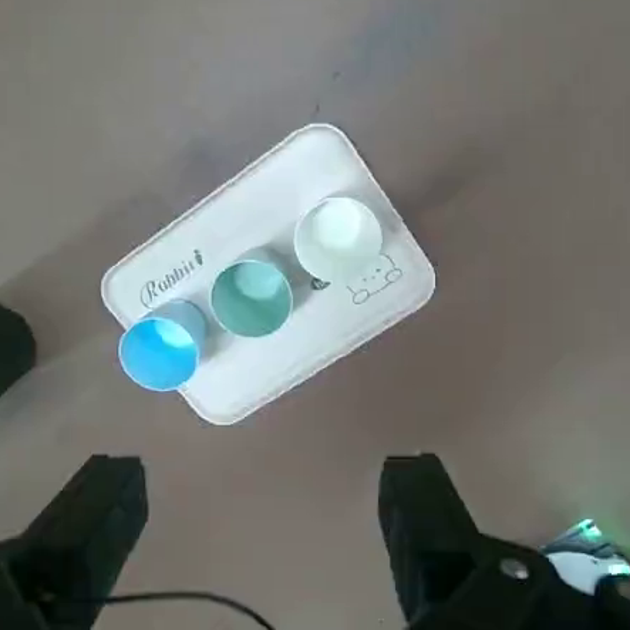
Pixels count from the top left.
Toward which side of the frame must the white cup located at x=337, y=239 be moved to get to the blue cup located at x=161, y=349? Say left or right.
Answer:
left
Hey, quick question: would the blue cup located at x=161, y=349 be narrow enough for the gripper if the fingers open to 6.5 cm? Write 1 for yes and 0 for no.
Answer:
0
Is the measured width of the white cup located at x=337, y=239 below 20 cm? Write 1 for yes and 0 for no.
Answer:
1
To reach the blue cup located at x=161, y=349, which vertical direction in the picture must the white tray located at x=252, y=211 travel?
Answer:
down
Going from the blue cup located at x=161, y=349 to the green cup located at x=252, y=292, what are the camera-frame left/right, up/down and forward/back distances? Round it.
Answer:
right 9 cm, up 6 cm and forward 0 cm
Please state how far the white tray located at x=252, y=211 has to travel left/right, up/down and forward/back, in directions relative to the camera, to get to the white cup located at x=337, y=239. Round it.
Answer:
right 9 cm, down 3 cm and forward 1 cm
